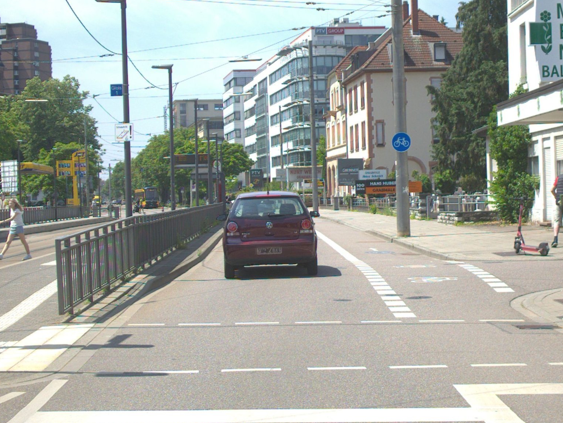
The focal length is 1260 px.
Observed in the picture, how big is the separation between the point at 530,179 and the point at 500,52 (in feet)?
75.7

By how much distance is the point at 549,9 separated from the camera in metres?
34.1

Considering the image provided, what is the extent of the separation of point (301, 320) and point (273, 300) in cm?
273

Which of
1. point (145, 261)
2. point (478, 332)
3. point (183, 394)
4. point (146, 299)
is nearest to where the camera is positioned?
point (183, 394)

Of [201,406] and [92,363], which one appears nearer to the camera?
[201,406]

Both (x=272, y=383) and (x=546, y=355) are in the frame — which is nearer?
(x=272, y=383)

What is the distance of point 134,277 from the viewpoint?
19.4 m

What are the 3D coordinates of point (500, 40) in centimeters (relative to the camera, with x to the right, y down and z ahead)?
(1108, -856, 6371)

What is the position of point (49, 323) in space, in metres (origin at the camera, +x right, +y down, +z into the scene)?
(-2.74, 1.32, 14.95)

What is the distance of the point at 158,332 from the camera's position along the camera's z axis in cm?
1379

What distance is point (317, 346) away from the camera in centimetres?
1252

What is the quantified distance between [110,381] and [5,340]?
3331 millimetres

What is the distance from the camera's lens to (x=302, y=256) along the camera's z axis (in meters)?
20.6

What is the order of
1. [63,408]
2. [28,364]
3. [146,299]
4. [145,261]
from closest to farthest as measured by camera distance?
[63,408] → [28,364] → [146,299] → [145,261]

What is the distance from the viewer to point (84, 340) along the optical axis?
1307 cm

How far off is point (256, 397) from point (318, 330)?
4.46 meters

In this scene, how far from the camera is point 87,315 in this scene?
1525 centimetres

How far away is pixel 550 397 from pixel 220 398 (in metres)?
2.45

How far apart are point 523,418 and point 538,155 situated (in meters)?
34.3

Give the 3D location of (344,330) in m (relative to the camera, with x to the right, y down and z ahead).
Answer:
(0.69, 1.30, 13.88)

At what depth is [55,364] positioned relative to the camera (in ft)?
37.1

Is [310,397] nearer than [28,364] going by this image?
Yes

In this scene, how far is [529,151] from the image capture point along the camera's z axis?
42024 mm
